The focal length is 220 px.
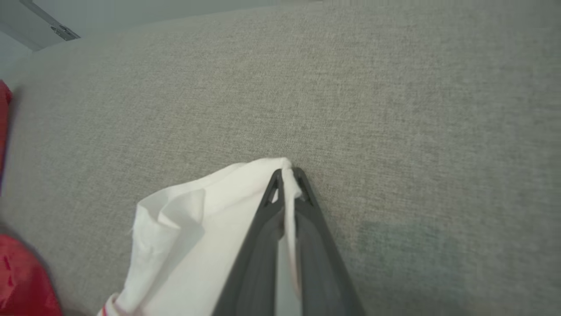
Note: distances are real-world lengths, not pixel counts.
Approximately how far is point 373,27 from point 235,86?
10.0 centimetres

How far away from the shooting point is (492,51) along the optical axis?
11.3 cm

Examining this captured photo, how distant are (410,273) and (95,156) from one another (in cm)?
21.0

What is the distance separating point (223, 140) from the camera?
0.429 feet

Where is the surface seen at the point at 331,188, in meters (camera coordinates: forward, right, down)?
(0.105, 0.024, 0.016)

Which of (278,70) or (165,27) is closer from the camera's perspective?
(278,70)

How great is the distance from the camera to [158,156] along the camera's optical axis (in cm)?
14.0

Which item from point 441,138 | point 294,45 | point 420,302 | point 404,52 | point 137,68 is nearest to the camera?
point 420,302

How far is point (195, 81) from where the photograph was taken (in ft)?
0.529

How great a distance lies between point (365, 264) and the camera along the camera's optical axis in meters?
0.090

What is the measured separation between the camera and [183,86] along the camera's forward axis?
16.2cm

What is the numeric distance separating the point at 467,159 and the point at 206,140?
0.136 metres

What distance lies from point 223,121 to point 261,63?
2.00 inches

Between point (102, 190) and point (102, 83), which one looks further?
point (102, 83)

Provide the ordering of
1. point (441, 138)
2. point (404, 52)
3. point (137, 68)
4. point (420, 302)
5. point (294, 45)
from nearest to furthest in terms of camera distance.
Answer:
point (420, 302)
point (441, 138)
point (404, 52)
point (294, 45)
point (137, 68)

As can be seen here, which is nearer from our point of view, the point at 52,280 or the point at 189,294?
the point at 189,294

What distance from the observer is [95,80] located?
20.4cm

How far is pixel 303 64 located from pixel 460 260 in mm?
130

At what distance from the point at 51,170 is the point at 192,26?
0.172 m

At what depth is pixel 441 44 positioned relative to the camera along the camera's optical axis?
0.403 feet

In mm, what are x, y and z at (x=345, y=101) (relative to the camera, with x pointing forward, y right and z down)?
(122, 36, -31)

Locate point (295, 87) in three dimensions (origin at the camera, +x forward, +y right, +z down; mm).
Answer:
(135, 9, -42)

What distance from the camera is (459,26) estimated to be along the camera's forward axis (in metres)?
0.126
